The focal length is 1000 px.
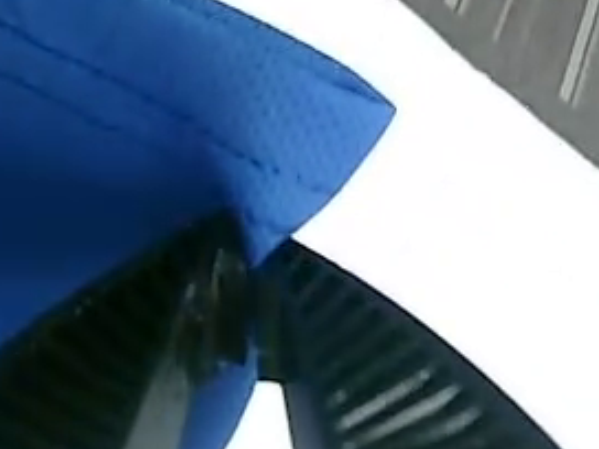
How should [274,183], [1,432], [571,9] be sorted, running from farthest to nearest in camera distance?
[571,9], [274,183], [1,432]

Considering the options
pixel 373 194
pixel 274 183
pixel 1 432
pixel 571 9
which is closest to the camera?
pixel 1 432

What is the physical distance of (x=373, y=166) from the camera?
391mm

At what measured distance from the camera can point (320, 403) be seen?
0.105m

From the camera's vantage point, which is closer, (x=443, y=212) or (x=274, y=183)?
(x=274, y=183)

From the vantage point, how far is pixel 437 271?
395mm

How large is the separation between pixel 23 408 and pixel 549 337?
34.1 centimetres

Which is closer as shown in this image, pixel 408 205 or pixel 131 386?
pixel 131 386

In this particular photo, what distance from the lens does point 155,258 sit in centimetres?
12.4

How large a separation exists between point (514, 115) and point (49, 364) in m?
0.353

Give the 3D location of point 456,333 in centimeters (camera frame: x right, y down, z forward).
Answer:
(6.0, 4.1, 39.3)

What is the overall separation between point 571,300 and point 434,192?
2.96 inches

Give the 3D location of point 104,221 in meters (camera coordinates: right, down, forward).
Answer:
(-0.028, 0.000, 0.145)

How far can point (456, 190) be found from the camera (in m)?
0.409

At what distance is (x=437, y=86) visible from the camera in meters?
0.416

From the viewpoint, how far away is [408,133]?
0.402 metres

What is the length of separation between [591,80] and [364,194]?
4.479 ft

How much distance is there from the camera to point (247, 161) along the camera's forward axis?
0.134 m

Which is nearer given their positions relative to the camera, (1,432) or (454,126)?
(1,432)

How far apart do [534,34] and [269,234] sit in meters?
1.558

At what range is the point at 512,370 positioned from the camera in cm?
40.1

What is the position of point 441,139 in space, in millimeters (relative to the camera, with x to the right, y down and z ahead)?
(58, -35, 410)

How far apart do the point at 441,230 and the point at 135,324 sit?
0.298 metres
